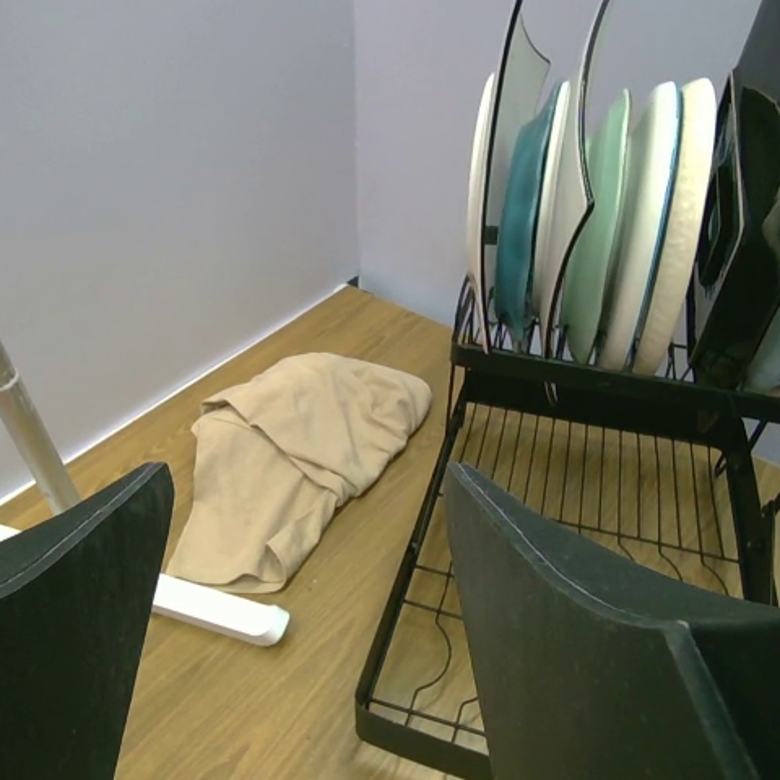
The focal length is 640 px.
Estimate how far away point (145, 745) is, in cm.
49.0
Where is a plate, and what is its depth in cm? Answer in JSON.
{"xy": [697, 93], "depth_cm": 38.3}
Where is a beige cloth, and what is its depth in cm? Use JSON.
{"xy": [298, 439], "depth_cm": 69.0}
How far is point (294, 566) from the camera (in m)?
0.60
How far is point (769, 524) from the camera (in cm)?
52.6
